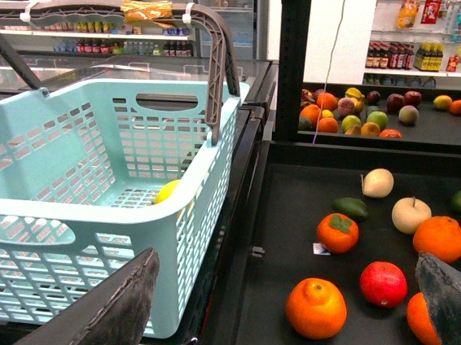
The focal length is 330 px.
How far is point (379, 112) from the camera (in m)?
1.318
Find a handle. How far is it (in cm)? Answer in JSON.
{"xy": [84, 8], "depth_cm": 32.1}
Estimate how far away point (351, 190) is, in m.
0.916
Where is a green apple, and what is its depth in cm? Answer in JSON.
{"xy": [377, 116], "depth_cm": 130.5}
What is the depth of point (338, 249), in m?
0.672
